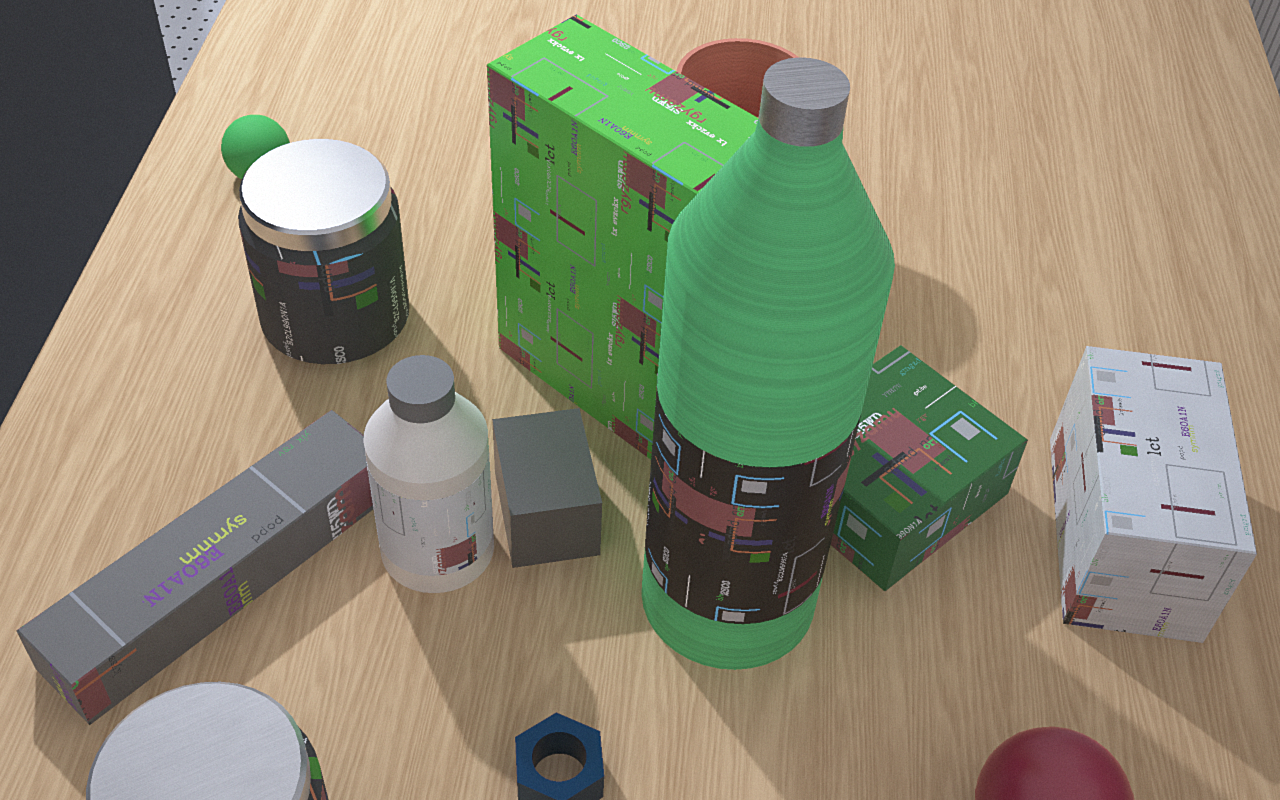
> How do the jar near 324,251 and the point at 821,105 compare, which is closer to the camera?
the point at 821,105
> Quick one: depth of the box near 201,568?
68.7 cm
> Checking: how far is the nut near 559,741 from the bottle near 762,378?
21.5 cm
